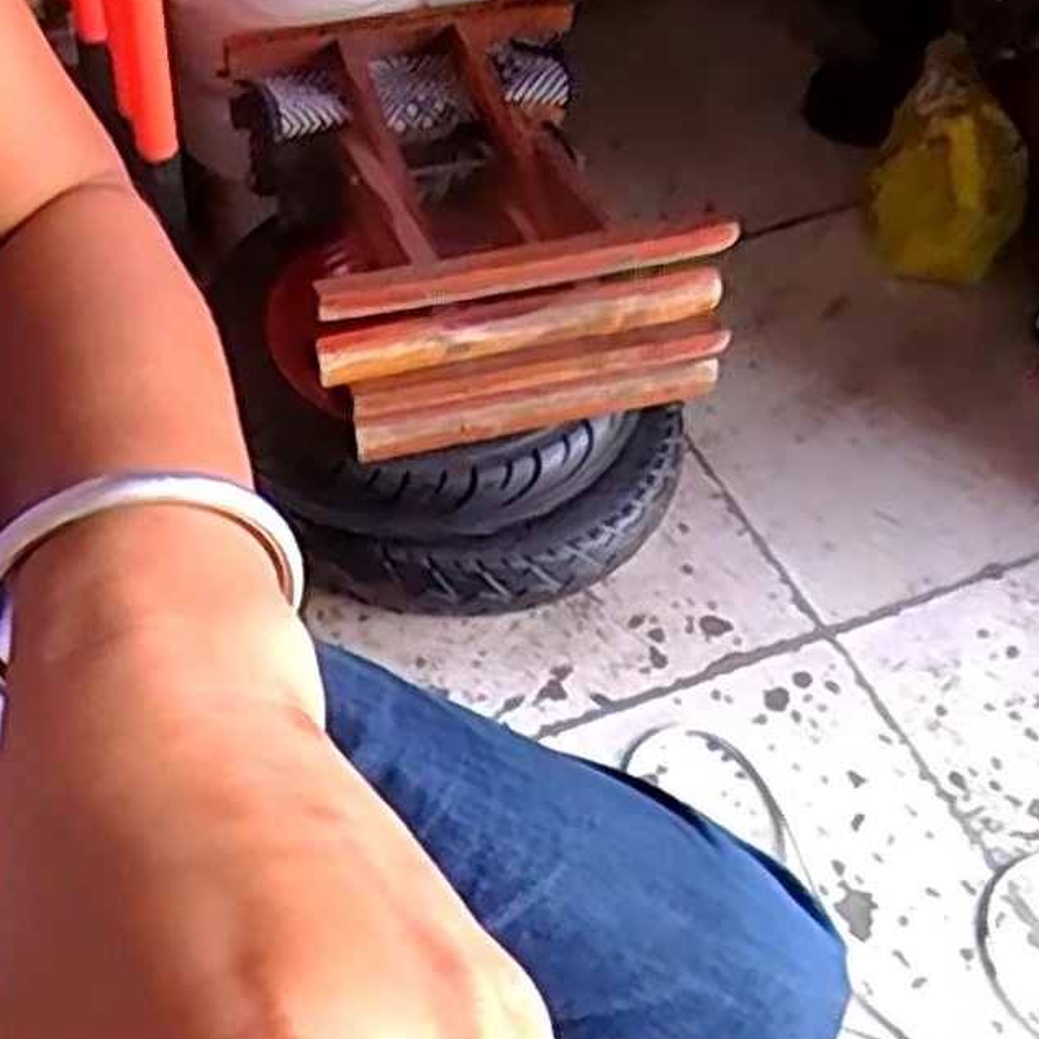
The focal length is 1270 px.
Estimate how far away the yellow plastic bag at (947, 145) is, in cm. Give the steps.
Edges: (978, 70), (891, 273)
Physical span ≈ 24.9 cm
Span in pixels = √((978 − 891)² + (273 − 70)²) = 221 px
Distance = focal length × physical span / span in pixels = 1270 × 24.9 / 221 = 143.1 cm
